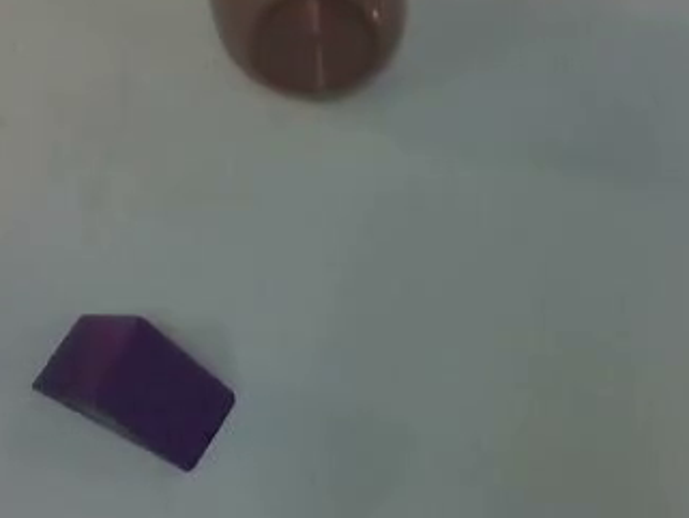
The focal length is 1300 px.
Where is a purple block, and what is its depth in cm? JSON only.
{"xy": [116, 370], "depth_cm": 37.7}
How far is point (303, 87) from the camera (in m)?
0.441
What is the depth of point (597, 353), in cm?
41.6
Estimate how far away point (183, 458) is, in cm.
39.7
